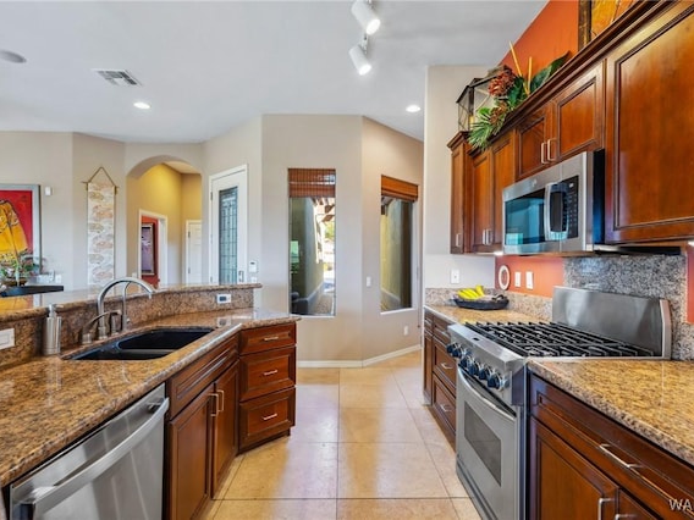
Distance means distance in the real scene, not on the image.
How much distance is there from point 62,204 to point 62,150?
0.77 m

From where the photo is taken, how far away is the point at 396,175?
4653 millimetres

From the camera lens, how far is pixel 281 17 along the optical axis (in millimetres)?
2592

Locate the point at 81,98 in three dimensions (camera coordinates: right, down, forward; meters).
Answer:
(-3.03, -1.84, 3.87)

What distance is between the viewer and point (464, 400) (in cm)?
198

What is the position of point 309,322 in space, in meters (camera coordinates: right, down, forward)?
(-0.46, 0.79, 4.23)

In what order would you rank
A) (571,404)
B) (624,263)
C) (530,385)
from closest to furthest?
(571,404)
(530,385)
(624,263)

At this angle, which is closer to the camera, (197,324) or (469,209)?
(197,324)

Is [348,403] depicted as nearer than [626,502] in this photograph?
No

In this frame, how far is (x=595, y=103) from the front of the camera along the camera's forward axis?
4.96 ft

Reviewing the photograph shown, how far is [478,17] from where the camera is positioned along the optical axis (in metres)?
2.60

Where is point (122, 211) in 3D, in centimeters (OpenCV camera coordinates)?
(-352, -76, 533)

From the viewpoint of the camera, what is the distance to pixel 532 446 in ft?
4.57

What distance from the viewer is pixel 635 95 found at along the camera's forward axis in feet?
4.31

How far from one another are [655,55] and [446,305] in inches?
85.7

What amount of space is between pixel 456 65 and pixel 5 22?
3.75 metres

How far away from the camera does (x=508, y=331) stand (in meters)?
1.94

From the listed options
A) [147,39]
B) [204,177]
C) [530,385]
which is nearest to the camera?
[530,385]

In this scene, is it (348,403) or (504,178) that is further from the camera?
(348,403)

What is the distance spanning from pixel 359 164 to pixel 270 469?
10.9 feet

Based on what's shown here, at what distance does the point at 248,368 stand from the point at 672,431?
207 centimetres

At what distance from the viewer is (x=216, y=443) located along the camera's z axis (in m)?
1.89

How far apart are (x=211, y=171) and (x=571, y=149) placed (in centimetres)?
466
